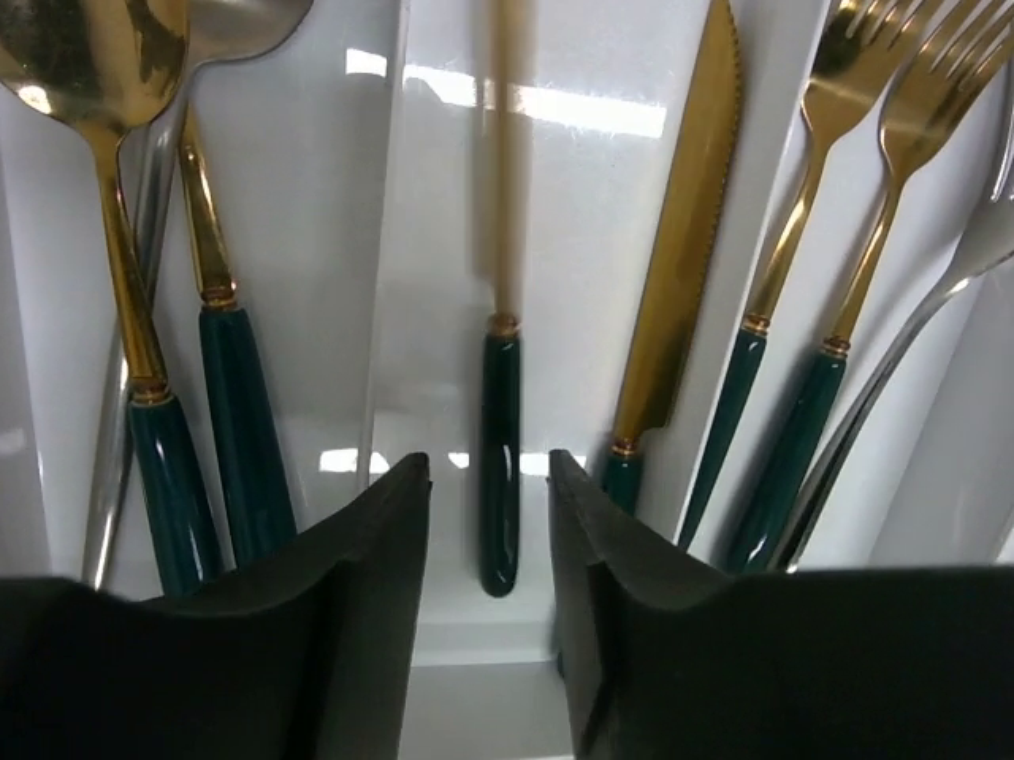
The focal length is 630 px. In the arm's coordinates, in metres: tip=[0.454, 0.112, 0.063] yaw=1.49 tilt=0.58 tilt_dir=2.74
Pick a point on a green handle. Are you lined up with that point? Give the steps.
Green handle: at (501, 459)
Where the gripper would land: (473, 429)
Error right in the image ~ 0.007 m
Error up in the image ~ -0.008 m
Image right, in the arm's axes = (cos(yaw), sin(yaw)) = (cos(1.49), sin(1.49)) = (0.081, 0.997)
Image up, in the arm's axes = (-sin(yaw), cos(yaw)) = (-0.997, 0.081)
Move = error right * image right + error up * image up = 0.007 * (0.081, 0.997) + (-0.008) * (-0.997, 0.081) = (0.009, 0.006) m
New position = tip + move = (0.454, 0.112) + (0.009, 0.006) = (0.463, 0.118) m
Distance to move = sqrt(0.009**2 + 0.006**2) = 0.011 m
Lined up (within 0.02 m)? 0.011 < 0.02, so yes
